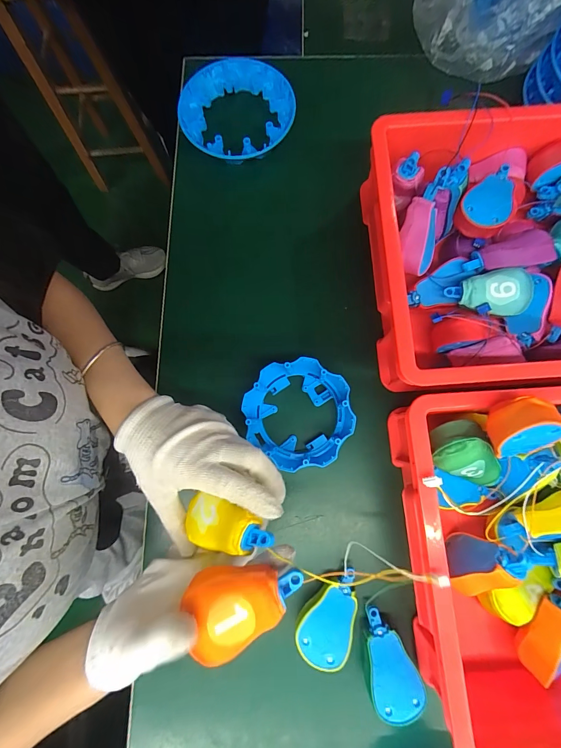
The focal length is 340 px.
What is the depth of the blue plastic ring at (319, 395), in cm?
34.0
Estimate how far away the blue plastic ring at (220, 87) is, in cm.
40.0
